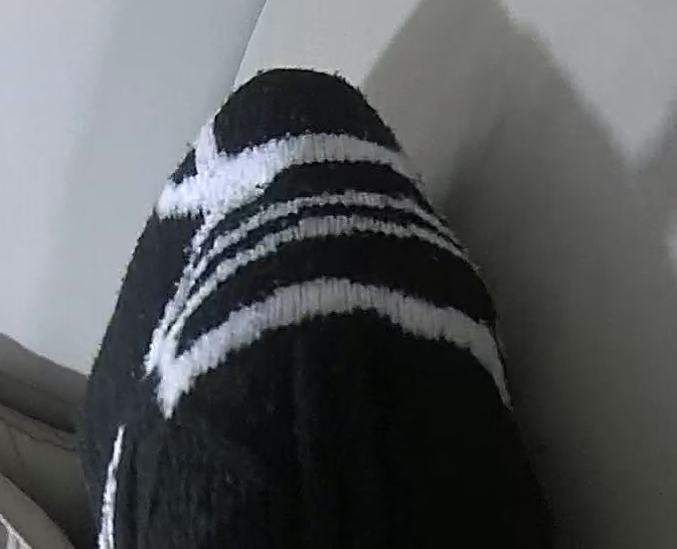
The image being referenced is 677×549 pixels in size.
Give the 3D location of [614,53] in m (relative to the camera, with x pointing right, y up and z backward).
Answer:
(0.061, 0.054, -0.159)

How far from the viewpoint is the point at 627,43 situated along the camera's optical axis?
0.508 ft

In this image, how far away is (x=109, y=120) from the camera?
558 mm

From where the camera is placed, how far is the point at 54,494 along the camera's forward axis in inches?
32.99

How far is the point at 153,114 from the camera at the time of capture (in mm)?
550

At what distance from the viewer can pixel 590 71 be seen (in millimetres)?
167

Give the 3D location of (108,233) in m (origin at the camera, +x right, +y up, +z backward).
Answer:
(-0.204, 0.043, -0.646)

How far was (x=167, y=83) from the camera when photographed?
53.0cm

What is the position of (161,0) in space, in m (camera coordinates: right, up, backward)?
(-0.121, 0.194, -0.483)

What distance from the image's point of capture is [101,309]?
720 mm

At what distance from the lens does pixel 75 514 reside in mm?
850

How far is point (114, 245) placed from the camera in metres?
0.65
